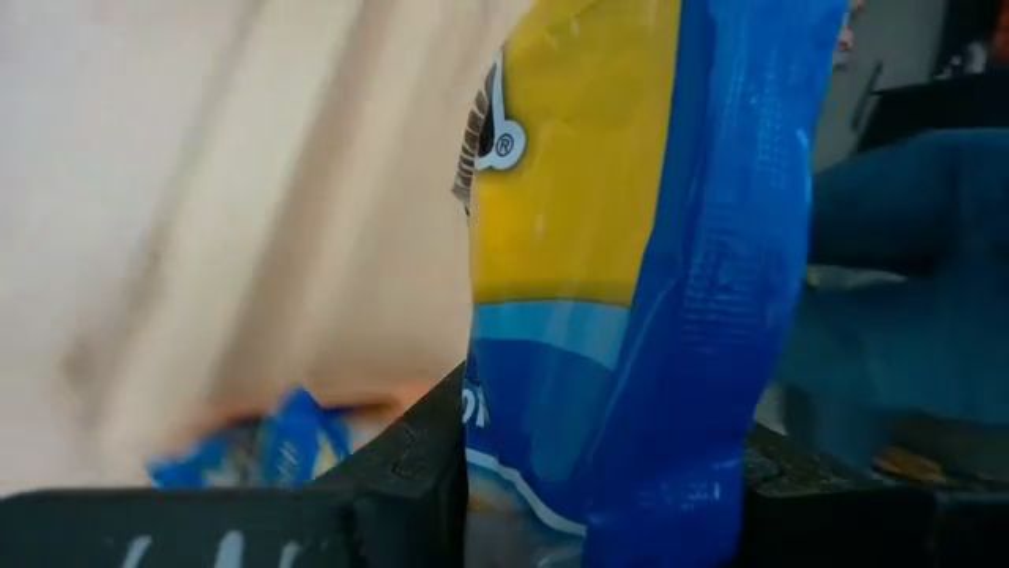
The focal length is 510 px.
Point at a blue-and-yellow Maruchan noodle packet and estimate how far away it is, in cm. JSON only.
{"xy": [632, 237], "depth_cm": 5.7}
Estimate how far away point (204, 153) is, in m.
0.248
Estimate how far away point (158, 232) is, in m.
0.240
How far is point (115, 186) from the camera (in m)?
0.230
